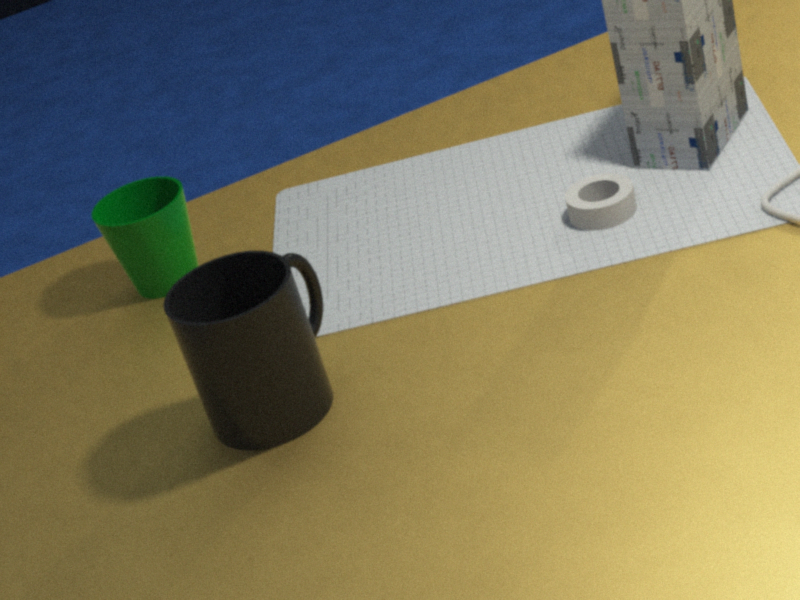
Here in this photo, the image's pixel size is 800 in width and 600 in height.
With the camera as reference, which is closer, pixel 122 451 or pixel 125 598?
pixel 125 598

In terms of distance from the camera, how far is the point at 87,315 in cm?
121.8

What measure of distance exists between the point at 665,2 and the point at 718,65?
0.092 m

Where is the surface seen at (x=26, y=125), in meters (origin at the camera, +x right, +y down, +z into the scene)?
(-0.872, -0.408, 3.490)

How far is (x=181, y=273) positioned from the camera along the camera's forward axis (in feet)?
3.949

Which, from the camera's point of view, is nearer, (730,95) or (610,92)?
(730,95)

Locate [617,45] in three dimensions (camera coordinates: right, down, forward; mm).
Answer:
(164, -192, 1128)

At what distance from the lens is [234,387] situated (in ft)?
3.191

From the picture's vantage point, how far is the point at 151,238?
117.3cm

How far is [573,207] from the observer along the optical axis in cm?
112.3

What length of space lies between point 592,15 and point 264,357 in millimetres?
2363

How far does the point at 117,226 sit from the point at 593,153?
389 millimetres

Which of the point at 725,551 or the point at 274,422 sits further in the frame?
the point at 274,422

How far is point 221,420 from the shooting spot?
99.7 cm

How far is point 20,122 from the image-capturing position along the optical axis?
11.535 feet

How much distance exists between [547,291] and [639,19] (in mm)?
216

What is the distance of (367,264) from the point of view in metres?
1.168
